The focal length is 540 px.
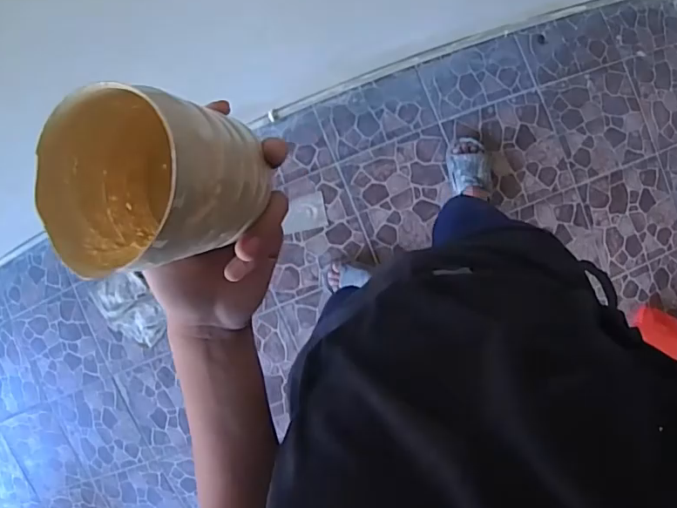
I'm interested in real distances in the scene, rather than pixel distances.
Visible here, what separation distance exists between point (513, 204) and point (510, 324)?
1.158 metres

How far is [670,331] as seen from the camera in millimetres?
1370

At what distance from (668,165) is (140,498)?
195.1 centimetres

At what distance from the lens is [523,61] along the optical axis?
4.428 feet

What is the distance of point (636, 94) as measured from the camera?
1330 millimetres

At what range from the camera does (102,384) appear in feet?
5.035

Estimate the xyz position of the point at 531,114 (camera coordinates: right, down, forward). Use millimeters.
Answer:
(516, -383, 1358)

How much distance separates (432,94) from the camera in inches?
54.08

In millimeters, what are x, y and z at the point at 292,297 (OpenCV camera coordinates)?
(-128, 119, 1471)

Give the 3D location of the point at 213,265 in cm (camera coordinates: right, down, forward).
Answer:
(-8.1, 0.7, 34.0)

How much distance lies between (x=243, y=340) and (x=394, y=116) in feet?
3.649

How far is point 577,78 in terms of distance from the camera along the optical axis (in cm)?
133.6

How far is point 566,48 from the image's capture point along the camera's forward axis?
52.64 inches

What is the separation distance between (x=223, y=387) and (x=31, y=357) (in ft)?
4.996

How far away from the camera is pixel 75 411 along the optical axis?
5.116 ft

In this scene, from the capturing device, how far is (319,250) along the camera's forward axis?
4.708 feet
